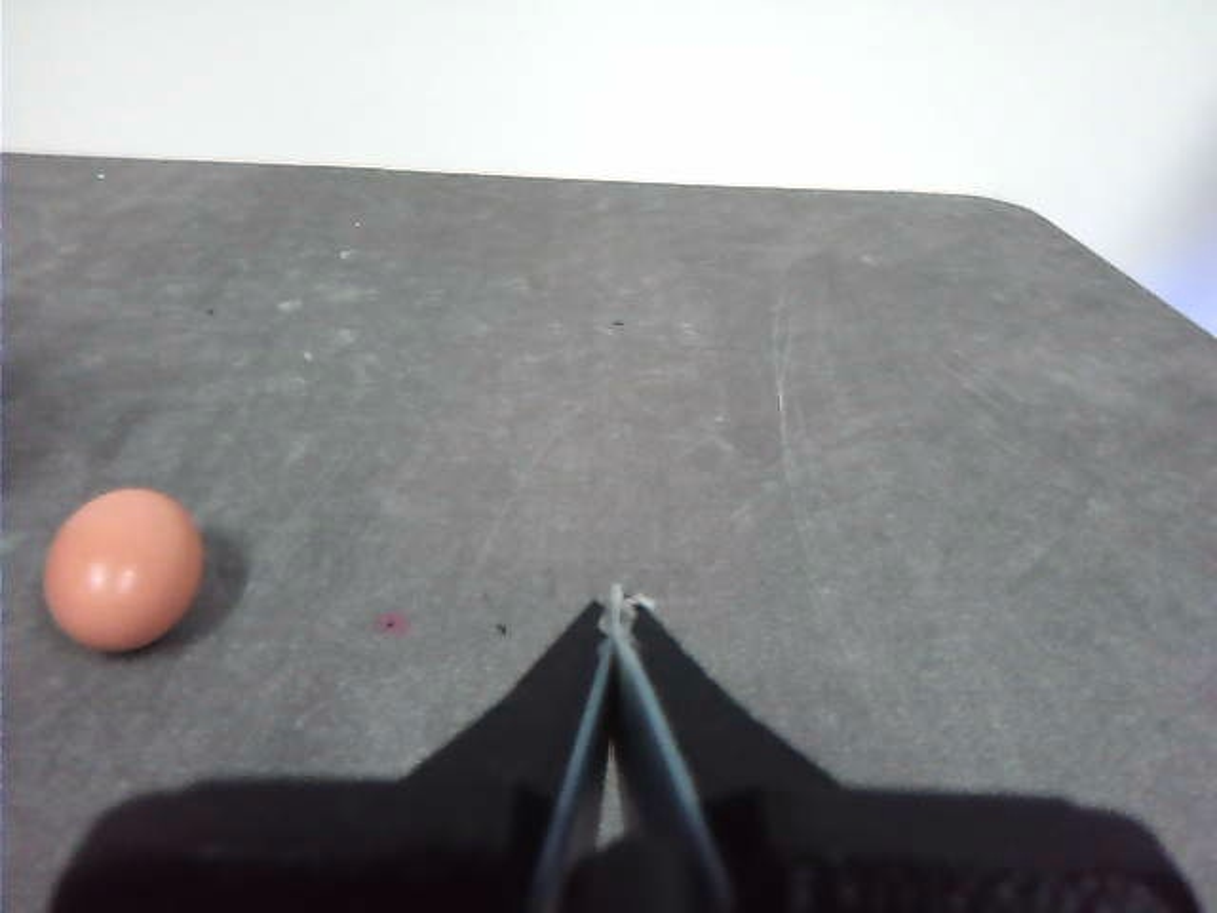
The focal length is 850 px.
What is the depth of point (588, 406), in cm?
41.8
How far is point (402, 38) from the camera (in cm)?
65.3
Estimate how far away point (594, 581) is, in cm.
31.4
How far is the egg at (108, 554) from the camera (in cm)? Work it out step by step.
Physical size: about 4.8 cm
Opposite edges: (71, 517), (177, 623)
Size in pixels = sqrt((177 - 71)^2 + (623 - 517)^2) = 150 px
Depth = focal length * physical size / size in pixels = 850 * 4.8 / 150 = 27.2 cm
